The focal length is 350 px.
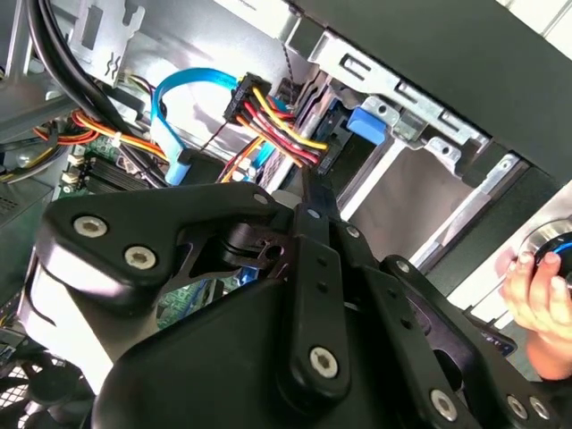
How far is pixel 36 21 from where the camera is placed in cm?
15.9

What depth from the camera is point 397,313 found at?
86 mm

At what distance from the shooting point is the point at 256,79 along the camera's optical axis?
15.7 centimetres

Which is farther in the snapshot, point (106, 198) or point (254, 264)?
point (254, 264)

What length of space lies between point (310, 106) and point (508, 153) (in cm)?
10.2

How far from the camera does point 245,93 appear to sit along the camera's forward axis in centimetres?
15.9

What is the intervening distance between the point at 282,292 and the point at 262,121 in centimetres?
9.5

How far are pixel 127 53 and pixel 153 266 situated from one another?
280 mm

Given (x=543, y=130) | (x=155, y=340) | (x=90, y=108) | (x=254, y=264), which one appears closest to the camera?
(x=155, y=340)

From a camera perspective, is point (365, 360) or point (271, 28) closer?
point (365, 360)

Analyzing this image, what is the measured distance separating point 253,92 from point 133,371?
130 mm

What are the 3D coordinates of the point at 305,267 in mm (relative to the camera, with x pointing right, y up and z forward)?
(5, -14, 88)

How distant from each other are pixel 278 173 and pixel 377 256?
0.383 ft

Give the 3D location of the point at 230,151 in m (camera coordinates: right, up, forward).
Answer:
(-0.051, 0.057, 0.329)

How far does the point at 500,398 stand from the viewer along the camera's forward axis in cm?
7.8

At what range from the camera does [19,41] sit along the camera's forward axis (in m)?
0.182

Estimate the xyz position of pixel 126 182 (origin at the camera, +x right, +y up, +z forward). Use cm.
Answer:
(-14.5, 2.7, 32.1)

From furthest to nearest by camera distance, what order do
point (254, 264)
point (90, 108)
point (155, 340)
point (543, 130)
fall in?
point (90, 108) > point (543, 130) > point (254, 264) > point (155, 340)

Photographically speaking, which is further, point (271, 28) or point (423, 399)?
point (271, 28)

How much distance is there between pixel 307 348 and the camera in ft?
0.213

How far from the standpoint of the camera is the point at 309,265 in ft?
0.294

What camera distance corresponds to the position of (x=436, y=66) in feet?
0.423

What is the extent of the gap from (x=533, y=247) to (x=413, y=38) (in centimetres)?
34.0
